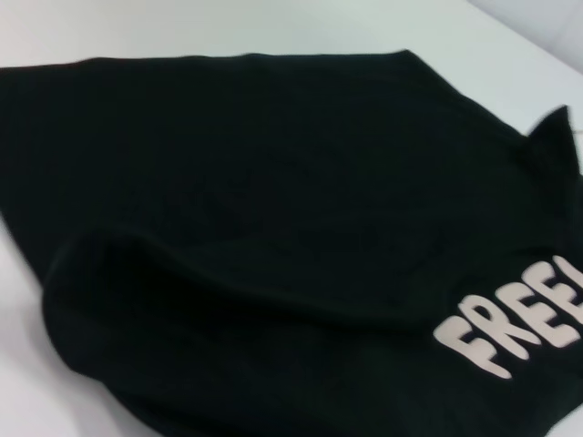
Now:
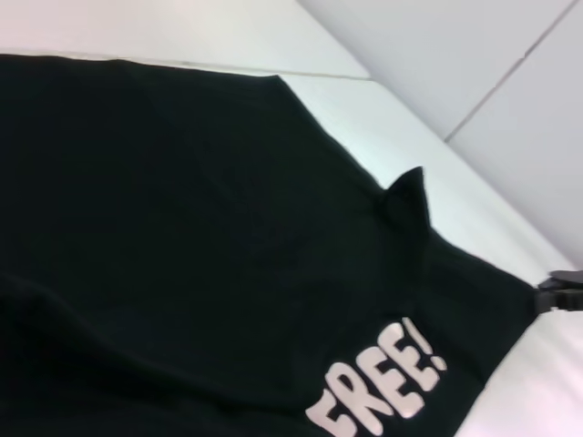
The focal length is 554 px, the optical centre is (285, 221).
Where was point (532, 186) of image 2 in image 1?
out of view
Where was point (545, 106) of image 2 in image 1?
out of view
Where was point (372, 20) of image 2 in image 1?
out of view
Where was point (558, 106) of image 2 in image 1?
out of view
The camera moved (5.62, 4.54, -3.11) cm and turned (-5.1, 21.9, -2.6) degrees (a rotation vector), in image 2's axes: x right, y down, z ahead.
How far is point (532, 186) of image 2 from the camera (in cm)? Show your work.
Same point in image 1: out of view, so can't triangulate
Estimated depth ≈ 85.1 cm
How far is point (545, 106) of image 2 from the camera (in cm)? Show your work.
Same point in image 1: out of view, so can't triangulate
Estimated depth ≈ 81.5 cm
